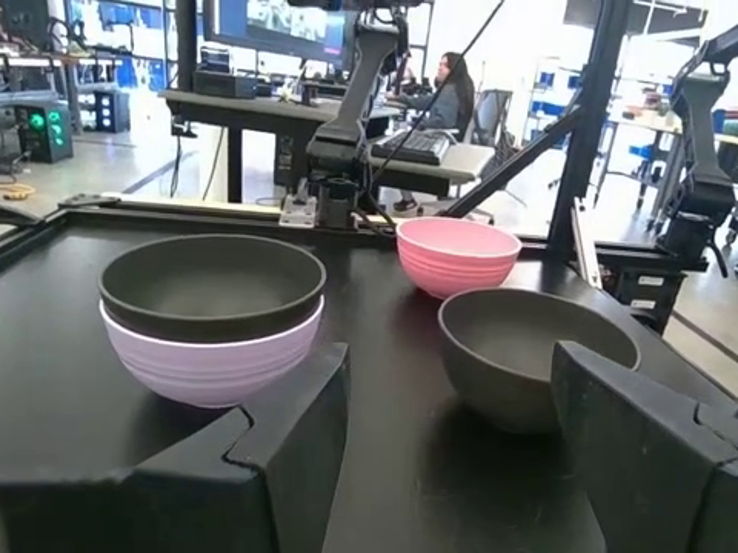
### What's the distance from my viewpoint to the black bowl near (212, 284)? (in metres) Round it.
About 0.43 metres.

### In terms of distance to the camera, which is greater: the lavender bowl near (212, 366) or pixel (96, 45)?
The farther one is pixel (96, 45).

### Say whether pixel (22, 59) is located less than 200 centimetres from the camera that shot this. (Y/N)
N.

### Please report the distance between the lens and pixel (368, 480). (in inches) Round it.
Maybe 13 inches.

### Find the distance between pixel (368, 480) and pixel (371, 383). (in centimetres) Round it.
About 11 centimetres, straight-line.

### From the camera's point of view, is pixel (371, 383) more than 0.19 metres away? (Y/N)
Y.

